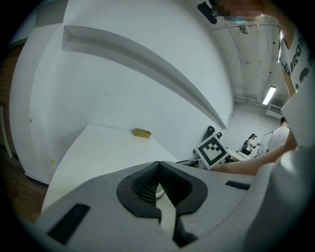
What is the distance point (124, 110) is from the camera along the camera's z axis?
66.1 centimetres

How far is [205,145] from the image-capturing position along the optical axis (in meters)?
0.16

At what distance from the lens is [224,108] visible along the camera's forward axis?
193.4cm

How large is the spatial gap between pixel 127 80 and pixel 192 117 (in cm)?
116.8

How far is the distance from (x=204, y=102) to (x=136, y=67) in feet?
4.57

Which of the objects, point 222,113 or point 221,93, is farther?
point 222,113

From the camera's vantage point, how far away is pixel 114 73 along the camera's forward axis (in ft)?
1.70

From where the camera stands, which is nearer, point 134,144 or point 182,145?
point 134,144

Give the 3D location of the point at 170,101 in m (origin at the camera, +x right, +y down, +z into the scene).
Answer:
(0.156, -0.325, 0.920)

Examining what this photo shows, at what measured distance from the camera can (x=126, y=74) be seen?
0.57 m

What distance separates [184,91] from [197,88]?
0.20 meters

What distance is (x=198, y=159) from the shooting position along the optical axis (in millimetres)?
166

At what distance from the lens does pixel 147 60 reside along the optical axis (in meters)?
0.61

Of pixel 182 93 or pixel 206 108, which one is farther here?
pixel 206 108

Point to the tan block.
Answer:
[141, 132]

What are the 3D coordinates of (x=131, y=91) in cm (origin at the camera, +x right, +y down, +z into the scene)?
(-25.4, -33.4, 64.5)

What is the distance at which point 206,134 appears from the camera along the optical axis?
1.93 meters

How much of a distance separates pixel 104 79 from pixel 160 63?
570 mm
